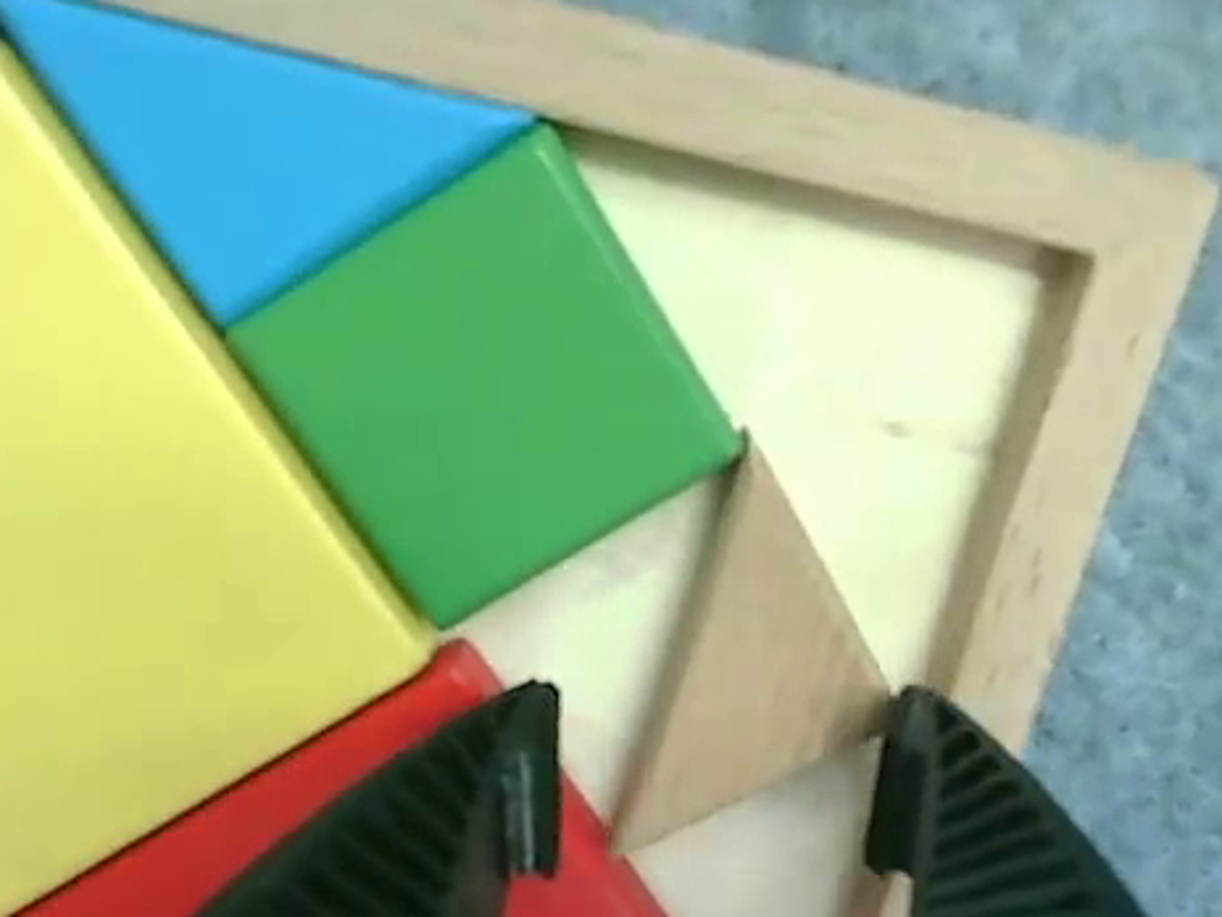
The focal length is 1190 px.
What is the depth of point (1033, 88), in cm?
12.5
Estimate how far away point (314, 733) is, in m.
0.140
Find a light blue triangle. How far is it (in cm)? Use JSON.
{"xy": [256, 159], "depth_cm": 12.3}
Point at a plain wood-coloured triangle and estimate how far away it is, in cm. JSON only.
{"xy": [772, 686], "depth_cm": 13.9}
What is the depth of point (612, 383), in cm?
12.7
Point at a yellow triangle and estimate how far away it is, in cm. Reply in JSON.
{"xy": [159, 607], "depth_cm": 13.6}
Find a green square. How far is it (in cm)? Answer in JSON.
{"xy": [485, 383], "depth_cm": 12.8}
